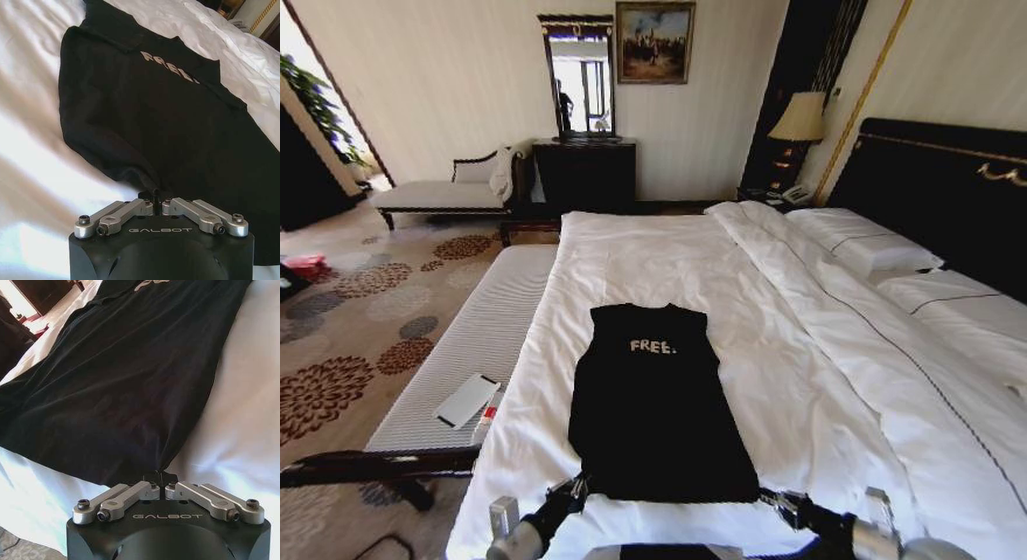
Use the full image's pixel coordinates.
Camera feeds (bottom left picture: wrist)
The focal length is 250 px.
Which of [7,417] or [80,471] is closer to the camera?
[80,471]

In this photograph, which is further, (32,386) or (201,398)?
(32,386)

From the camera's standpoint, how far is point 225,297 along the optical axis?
0.343 metres

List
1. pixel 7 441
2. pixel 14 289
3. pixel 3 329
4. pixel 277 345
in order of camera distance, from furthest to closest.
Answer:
1. pixel 14 289
2. pixel 3 329
3. pixel 7 441
4. pixel 277 345

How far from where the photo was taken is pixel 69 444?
325mm

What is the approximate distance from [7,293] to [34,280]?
52.0 cm

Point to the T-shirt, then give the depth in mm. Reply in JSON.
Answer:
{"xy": [116, 385], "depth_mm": 337}

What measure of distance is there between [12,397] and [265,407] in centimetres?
44.2

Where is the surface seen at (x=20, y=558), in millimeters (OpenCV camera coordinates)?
(-560, 649, 1189)

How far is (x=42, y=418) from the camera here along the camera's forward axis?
389 mm

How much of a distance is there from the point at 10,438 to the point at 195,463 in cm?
31.8

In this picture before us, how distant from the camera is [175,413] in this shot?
0.251 m

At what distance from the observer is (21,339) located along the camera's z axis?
11.249ft

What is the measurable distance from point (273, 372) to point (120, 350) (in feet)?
0.821

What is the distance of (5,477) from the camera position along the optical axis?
0.443 m

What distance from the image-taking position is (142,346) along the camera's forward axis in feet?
1.278

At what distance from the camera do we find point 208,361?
0.907 ft

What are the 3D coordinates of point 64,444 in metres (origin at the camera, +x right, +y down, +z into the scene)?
(-0.098, 0.031, 0.331)
